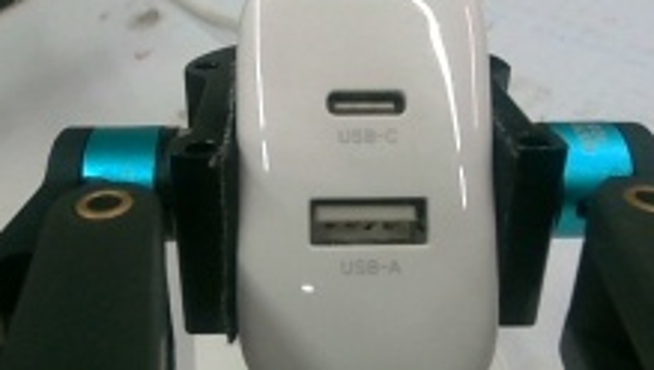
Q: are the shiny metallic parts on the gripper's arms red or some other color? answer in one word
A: blue
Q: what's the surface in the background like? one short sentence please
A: it's a whitish surface with a few dark smudges on it.
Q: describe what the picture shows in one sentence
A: a black gripper with shiny blue parts is holding a glossy white charger with a usb-c port above a usb-a port.
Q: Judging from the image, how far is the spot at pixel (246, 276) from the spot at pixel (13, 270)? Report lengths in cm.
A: 2.9
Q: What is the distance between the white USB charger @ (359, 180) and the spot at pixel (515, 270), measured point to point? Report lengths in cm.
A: 2.6
